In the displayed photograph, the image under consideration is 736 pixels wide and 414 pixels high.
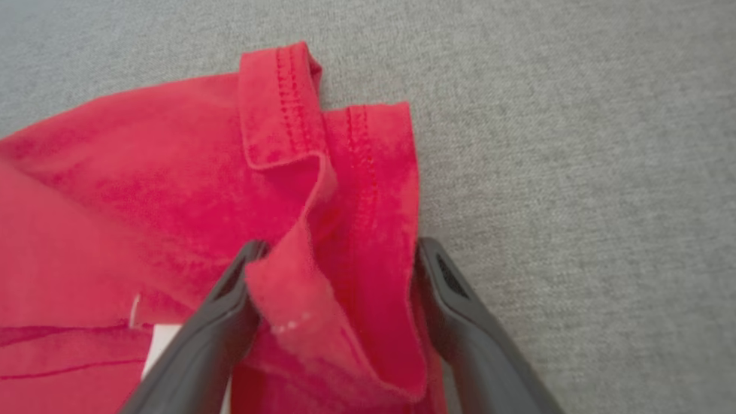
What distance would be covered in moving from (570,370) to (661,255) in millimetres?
37

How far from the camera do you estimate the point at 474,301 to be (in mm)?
83

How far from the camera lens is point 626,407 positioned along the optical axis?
78mm

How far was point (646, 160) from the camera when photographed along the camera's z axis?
10.3cm

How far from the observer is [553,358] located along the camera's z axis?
0.279 feet

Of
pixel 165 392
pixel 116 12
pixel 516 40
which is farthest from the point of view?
pixel 116 12

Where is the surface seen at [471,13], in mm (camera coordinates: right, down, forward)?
(37, -70, 141)

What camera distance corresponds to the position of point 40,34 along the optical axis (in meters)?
0.203

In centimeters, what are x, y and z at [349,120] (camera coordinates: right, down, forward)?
(-0.6, -2.7, 11.7)

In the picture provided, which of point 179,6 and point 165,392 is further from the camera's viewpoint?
point 179,6

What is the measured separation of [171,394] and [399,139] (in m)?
0.086

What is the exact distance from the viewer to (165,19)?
7.03 inches

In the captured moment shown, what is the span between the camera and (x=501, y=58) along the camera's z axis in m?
0.128

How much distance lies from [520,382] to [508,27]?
0.118 meters

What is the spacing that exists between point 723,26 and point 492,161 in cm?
8.9

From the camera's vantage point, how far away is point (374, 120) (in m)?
0.116

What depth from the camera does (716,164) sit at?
10.0 cm

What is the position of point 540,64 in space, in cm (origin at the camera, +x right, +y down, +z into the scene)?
(5.5, -4.5, 12.4)

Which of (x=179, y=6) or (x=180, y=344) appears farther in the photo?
(x=179, y=6)

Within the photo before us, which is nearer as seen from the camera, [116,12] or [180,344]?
[180,344]

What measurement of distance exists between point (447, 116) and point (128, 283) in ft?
0.360

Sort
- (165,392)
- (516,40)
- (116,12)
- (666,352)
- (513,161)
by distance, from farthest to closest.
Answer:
(116,12)
(516,40)
(513,161)
(666,352)
(165,392)

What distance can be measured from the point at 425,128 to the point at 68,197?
12.8cm
